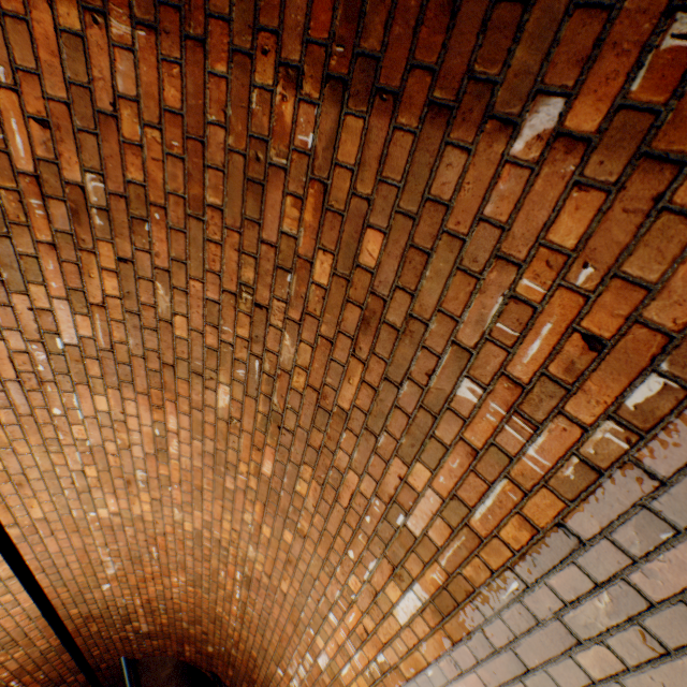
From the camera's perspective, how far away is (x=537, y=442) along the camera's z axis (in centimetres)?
105

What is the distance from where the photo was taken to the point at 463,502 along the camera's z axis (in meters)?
1.32

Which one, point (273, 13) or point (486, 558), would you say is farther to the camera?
point (486, 558)

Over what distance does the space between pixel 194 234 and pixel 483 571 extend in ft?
6.15

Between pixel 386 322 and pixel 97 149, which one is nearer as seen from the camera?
pixel 386 322

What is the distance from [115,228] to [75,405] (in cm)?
136

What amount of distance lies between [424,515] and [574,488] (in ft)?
2.20

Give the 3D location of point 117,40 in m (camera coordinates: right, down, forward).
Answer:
(-0.82, -1.10, 1.25)

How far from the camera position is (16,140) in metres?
1.43

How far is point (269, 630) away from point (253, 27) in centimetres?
457

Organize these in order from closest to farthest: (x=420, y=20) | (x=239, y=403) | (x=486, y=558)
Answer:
(x=420, y=20)
(x=486, y=558)
(x=239, y=403)

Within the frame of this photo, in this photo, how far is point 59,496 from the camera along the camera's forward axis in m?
2.81

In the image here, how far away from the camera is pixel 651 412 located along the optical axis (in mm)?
830

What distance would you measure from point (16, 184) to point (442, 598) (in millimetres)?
2639

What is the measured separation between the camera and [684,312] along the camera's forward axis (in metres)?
0.75

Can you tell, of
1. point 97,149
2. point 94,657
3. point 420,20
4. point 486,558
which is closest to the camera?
point 420,20

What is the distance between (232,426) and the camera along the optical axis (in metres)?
2.23

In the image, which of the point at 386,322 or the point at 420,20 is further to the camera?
the point at 386,322

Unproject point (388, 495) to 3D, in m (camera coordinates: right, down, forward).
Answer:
(0.21, 0.72, 1.63)

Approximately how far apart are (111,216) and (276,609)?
341cm

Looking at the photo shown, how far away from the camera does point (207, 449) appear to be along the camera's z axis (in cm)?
244

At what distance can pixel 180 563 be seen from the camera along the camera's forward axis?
3.58 meters

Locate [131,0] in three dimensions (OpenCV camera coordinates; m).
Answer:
(-0.73, -1.19, 1.19)
